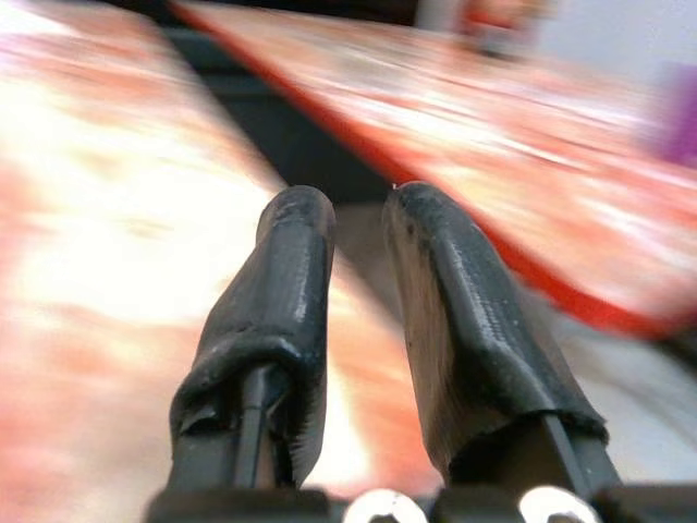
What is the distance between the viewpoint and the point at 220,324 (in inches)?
2.65

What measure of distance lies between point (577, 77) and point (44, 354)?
1.123 meters

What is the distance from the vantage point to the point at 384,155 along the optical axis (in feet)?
1.119

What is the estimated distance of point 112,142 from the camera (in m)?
0.289

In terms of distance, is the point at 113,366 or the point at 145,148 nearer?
the point at 113,366

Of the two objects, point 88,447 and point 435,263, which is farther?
point 88,447

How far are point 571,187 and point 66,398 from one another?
36.0 centimetres

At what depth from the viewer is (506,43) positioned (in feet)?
3.054

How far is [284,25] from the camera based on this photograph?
28.84 inches

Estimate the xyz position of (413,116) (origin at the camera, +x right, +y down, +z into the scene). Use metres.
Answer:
(0.065, -0.136, 0.430)

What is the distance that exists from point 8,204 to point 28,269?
0.192 feet

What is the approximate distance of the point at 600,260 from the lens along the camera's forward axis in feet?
0.848

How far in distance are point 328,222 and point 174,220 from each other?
167 mm

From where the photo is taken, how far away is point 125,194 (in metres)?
0.238

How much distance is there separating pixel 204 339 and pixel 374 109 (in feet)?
1.274

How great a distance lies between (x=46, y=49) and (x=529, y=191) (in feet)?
1.593

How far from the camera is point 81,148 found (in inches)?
10.79

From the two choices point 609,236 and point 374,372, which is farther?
point 609,236

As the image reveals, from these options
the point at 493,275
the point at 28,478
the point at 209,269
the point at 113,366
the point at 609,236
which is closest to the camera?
the point at 493,275

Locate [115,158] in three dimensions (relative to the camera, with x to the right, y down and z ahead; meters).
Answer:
(-0.146, -0.059, 0.271)

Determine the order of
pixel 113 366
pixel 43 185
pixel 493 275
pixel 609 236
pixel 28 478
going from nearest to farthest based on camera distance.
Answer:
pixel 493 275, pixel 28 478, pixel 113 366, pixel 43 185, pixel 609 236

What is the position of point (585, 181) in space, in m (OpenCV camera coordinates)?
(0.205, -0.061, 0.371)

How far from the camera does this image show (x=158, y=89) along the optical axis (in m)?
0.400
